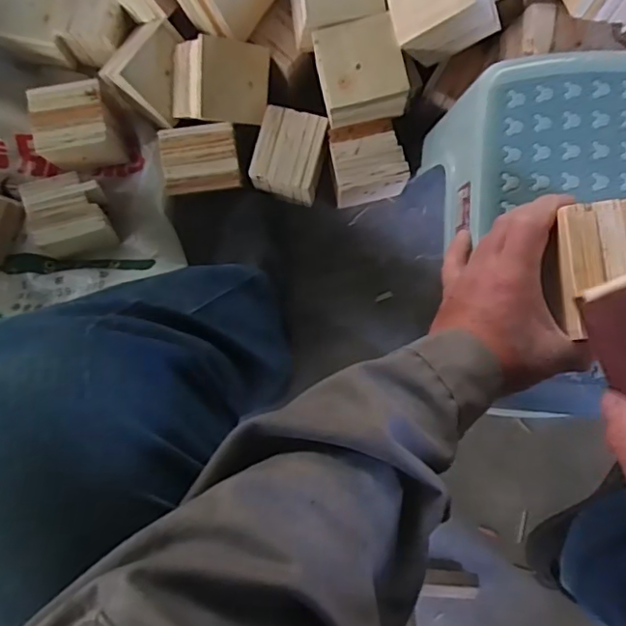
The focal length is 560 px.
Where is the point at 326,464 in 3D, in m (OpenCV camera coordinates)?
(0.007, 0.083, 0.308)

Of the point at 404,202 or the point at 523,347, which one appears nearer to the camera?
the point at 523,347

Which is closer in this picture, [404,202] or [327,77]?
[327,77]

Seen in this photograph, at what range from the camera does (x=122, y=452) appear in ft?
0.932

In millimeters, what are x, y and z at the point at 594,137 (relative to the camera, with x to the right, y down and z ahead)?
(236, -147, 475)

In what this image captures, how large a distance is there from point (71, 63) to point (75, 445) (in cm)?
72.4

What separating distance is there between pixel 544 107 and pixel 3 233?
2.348ft

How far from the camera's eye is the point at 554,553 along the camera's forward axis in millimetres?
685

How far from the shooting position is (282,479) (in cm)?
28.8

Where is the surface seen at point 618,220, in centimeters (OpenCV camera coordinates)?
(20.6, -6.2, 38.1)

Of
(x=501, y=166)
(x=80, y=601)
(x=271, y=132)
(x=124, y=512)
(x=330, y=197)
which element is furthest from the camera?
(x=330, y=197)

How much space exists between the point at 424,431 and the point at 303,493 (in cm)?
9.7

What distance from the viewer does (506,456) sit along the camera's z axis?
75.5 centimetres

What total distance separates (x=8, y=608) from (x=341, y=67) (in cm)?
59.1

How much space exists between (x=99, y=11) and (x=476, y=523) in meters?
0.838

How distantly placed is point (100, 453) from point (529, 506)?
0.644 meters

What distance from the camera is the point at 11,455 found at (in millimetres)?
258

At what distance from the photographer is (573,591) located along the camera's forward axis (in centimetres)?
64.4

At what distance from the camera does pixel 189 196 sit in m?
0.745

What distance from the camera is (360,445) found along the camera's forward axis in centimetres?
31.1

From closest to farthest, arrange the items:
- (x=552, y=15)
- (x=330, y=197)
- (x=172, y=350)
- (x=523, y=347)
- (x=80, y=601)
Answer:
(x=80, y=601), (x=172, y=350), (x=523, y=347), (x=552, y=15), (x=330, y=197)

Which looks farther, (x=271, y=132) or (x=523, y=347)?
(x=271, y=132)

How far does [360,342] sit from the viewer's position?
0.752 meters
